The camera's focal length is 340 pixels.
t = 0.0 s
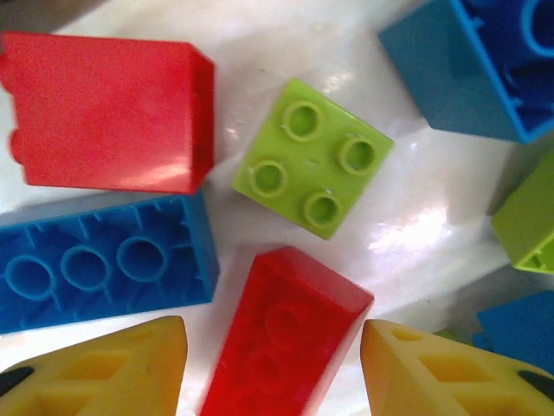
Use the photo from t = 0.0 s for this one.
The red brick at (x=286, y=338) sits 8.7 centimetres from the camera.
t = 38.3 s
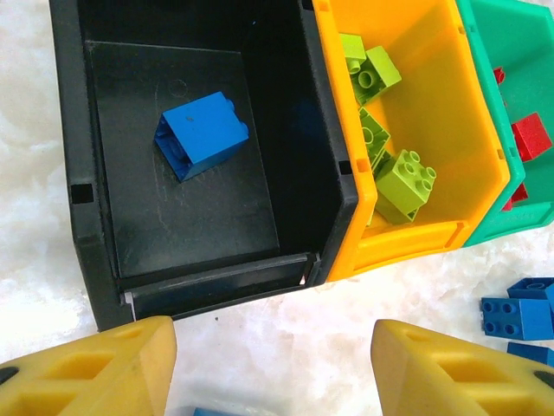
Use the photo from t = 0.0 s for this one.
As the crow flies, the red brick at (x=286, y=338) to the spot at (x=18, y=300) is 8.3 centimetres.
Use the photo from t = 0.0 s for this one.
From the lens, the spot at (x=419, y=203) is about 11.1 centimetres away.
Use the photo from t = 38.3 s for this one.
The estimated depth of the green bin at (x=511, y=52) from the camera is 29.4 centimetres.
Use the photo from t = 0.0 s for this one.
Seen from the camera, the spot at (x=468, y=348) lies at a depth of 7.3 centimetres.
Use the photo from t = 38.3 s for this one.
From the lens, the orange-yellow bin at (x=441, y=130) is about 24.2 centimetres away.
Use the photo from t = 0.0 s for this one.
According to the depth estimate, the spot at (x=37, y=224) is 9.1 centimetres from the camera.
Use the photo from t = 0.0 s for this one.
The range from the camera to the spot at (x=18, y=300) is 10.3 centimetres.
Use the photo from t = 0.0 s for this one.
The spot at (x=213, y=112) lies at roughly 10.0 centimetres from the camera.
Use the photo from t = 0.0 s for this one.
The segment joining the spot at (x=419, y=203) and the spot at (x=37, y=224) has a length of 11.3 centimetres.
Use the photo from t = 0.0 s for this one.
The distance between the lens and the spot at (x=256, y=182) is 8.8 centimetres.
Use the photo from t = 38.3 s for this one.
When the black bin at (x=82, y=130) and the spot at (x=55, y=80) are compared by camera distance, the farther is the spot at (x=55, y=80).
